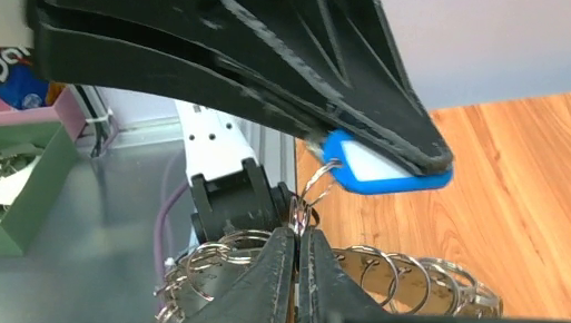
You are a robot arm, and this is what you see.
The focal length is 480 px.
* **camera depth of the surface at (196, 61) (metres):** 0.14
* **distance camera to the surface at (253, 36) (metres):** 0.13
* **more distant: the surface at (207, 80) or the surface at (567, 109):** surface at (567, 109)
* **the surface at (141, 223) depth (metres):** 0.61
